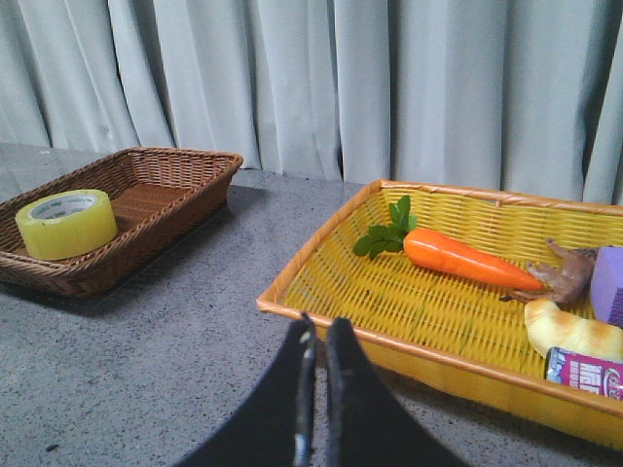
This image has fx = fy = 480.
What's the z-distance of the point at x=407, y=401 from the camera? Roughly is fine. 38cm
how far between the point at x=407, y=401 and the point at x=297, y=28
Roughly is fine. 53cm
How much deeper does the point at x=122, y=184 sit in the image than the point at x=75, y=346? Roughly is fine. 32cm
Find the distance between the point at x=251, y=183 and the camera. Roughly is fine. 80cm
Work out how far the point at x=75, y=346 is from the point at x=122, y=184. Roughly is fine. 38cm
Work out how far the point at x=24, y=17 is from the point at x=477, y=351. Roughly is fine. 100cm
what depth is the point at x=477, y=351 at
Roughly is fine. 41cm
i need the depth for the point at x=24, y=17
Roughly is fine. 92cm
